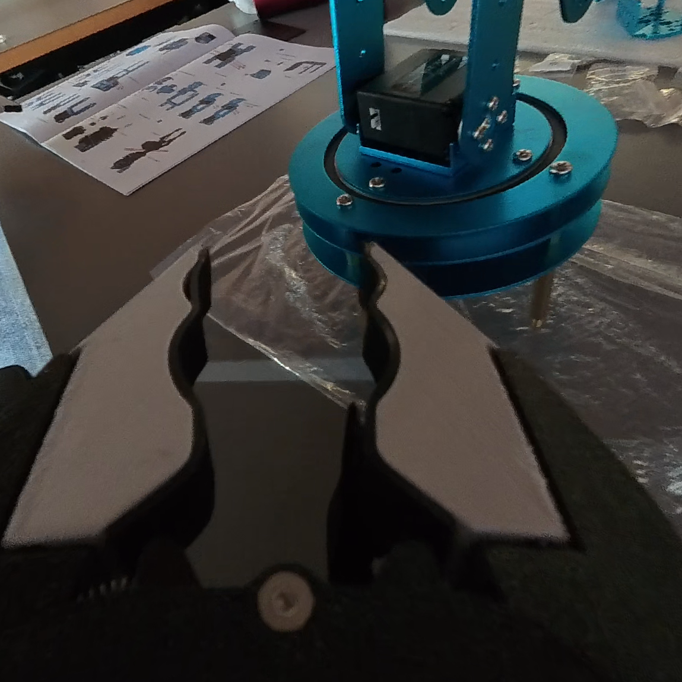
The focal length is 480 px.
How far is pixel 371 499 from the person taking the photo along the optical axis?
0.078 m

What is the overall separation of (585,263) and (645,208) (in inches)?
2.02

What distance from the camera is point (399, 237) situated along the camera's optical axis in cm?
15.5

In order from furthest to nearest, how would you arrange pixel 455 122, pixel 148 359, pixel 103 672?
pixel 455 122 > pixel 148 359 > pixel 103 672

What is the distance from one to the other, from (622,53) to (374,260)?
355 millimetres

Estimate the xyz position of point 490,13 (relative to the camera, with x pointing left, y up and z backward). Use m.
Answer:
(-0.041, 0.093, -0.131)

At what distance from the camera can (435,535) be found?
70 millimetres

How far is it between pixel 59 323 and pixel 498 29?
0.883ft

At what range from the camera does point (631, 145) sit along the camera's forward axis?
286 mm

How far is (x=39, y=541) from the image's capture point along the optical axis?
0.060 m

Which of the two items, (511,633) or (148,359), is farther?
(148,359)

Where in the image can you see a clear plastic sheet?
[646,373]

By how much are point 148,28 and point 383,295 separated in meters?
1.259

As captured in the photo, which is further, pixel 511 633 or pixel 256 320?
pixel 256 320

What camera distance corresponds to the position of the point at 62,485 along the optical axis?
0.217 ft

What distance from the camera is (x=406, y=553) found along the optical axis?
0.063 metres

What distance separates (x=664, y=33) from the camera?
1.163 feet

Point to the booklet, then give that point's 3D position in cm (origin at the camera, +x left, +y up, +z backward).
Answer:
(172,102), at (18.1, 25.5, -46.7)

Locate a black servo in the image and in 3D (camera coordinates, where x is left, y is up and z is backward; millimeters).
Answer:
[406, 109], at (-21, 81, -161)

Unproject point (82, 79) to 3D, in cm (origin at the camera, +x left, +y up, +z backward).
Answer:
(36.1, 36.5, -59.4)
